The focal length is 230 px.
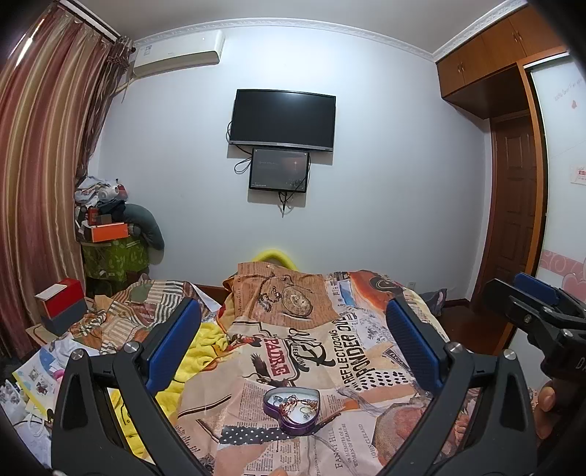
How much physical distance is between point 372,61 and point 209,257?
2162 millimetres

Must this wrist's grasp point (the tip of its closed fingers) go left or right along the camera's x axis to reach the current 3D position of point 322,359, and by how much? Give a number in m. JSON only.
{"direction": "right", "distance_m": 0.066}

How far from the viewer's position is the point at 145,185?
152.7 centimetres

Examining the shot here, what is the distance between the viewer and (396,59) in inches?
55.96

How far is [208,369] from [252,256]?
1.30 metres

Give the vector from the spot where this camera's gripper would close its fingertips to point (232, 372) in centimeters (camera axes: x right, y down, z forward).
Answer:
(-12.5, 24.4, 25.6)

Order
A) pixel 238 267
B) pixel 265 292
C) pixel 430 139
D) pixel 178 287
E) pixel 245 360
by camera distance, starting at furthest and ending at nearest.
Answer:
pixel 430 139, pixel 178 287, pixel 238 267, pixel 265 292, pixel 245 360

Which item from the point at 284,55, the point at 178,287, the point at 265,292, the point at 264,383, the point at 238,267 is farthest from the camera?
the point at 284,55

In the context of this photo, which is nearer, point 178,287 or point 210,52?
point 178,287

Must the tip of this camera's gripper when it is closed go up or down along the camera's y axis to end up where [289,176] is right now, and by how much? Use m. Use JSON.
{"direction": "up", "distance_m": 0.447}

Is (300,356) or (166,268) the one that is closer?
(300,356)

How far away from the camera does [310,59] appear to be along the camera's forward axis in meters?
1.41

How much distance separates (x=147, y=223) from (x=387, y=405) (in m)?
1.71

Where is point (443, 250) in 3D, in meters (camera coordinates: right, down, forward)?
(1.404, 0.135, 1.772)

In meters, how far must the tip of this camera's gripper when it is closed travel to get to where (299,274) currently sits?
0.89

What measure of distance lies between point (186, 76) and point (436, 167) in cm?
229.3

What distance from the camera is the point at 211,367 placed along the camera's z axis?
0.41 metres

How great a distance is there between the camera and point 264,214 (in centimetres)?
163.2

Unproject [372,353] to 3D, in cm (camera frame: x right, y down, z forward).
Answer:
(18.6, 27.7, 45.8)

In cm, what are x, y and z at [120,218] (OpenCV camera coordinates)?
(-118.9, -12.0, 120.9)

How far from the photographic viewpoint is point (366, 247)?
1.72 metres

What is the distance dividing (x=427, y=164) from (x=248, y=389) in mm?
1991

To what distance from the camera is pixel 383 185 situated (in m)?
1.63

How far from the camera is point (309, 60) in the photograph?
1.42 meters

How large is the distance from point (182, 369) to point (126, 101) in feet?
7.35

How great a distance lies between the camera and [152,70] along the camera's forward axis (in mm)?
1292

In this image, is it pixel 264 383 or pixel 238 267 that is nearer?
pixel 264 383
